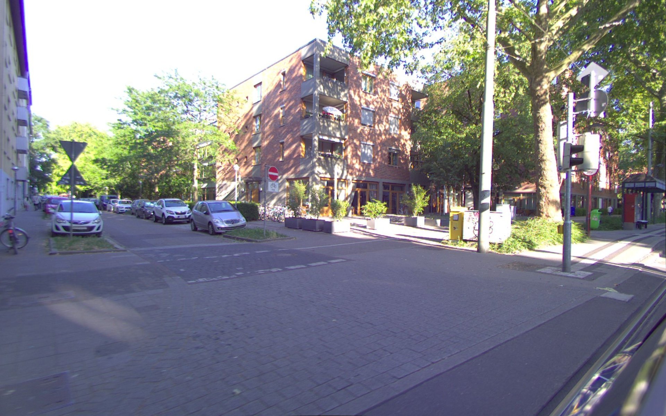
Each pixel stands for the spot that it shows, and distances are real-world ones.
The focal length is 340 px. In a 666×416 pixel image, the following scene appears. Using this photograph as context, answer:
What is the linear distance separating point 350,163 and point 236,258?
68.9 ft

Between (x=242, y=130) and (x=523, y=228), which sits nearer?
(x=523, y=228)

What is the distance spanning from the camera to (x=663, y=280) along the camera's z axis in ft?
23.0

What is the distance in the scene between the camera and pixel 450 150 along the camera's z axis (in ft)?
99.8

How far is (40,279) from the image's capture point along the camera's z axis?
21.0 ft

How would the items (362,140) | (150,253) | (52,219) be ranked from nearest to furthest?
(150,253)
(52,219)
(362,140)

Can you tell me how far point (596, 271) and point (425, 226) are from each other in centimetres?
1226

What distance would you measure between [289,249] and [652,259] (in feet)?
32.7

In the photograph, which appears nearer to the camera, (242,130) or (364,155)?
(364,155)

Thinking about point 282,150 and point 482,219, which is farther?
point 282,150

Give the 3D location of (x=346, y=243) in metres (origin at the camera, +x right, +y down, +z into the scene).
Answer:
(0.64, 1.39, 12.56)

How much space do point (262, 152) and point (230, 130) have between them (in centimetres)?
802

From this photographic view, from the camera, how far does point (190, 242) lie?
1327 cm

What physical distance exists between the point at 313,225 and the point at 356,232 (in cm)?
225

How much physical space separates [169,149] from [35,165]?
71307mm

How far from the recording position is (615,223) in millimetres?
20018

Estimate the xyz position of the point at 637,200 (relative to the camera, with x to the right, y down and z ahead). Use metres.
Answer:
(16.62, -0.20, 18.51)

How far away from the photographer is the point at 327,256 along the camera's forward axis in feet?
31.3

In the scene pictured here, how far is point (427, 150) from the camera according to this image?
31.3m

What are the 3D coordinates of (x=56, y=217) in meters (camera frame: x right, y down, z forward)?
(-10.79, 0.50, 13.67)

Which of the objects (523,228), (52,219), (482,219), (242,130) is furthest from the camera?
(242,130)

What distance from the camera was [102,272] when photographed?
7064 mm

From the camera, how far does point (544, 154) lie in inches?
509
